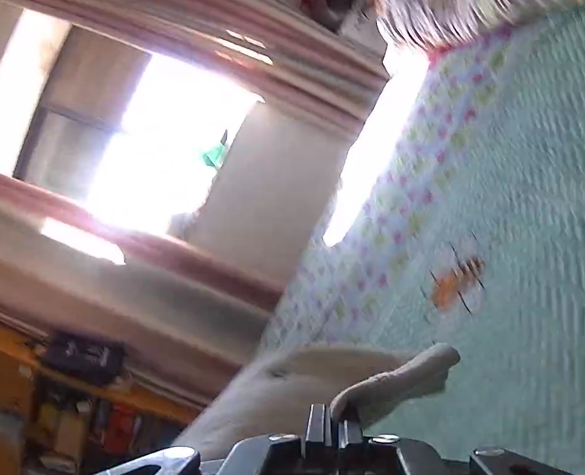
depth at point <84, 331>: 89.7 in.
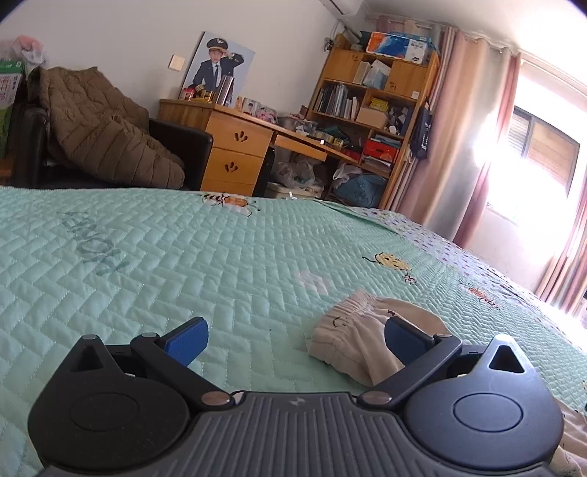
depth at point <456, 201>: 76.0 in.
